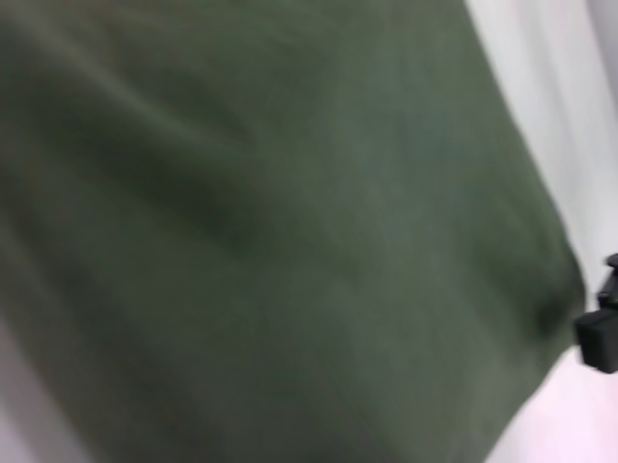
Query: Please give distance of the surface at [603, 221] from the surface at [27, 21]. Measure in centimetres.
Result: 50.7 centimetres
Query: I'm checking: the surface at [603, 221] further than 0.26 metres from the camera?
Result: Yes
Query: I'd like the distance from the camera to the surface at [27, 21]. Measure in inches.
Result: 5.8 inches
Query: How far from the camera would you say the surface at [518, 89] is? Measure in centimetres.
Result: 42.1 centimetres
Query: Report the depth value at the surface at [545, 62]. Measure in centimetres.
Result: 48.6 centimetres
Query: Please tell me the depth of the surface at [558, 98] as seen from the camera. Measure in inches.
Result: 19.4 inches
